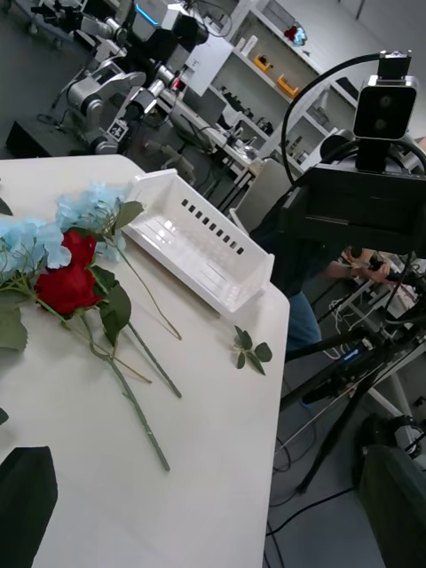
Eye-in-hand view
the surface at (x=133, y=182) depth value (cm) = 72.5
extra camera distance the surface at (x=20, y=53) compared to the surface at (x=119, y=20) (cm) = 143.8
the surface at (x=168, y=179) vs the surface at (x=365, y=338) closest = surface at (x=168, y=179)
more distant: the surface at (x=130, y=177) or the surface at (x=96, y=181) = surface at (x=130, y=177)
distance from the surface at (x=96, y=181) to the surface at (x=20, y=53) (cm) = 371.4
